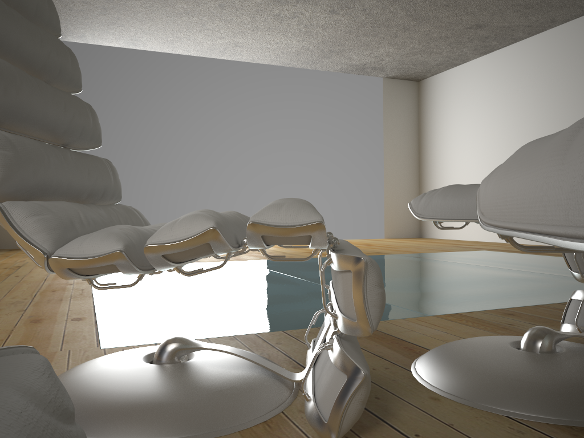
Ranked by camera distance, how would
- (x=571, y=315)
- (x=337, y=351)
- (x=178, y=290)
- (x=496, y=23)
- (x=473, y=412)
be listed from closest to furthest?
(x=337, y=351) → (x=473, y=412) → (x=571, y=315) → (x=178, y=290) → (x=496, y=23)

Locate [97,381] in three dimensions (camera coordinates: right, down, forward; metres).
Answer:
(-0.37, 0.34, 0.95)

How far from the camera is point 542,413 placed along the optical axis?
0.90m

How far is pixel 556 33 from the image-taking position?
222 inches

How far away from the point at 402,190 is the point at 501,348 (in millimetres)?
6794

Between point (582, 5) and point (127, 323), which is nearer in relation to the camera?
point (127, 323)

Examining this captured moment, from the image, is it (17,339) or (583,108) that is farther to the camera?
(583,108)

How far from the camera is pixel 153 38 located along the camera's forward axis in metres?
5.94

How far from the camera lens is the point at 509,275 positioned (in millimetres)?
3001

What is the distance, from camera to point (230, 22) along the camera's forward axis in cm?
546

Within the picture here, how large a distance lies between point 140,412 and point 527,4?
546 centimetres

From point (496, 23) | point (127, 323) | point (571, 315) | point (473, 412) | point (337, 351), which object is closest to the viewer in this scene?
point (337, 351)

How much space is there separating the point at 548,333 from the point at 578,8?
5198 millimetres

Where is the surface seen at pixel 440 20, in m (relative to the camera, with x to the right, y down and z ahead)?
(1.60, -1.97, 5.45)

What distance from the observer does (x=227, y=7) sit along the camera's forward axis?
5058 millimetres

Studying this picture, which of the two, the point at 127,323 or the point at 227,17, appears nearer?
the point at 127,323

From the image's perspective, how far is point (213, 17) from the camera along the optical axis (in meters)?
5.32

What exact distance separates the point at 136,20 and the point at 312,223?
17.3ft

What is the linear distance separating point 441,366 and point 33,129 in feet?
3.31

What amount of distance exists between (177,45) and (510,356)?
19.3ft

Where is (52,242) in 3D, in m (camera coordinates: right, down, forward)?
(-0.39, 0.06, 0.82)

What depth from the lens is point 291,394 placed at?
3.31 ft

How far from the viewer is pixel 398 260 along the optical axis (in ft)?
13.2
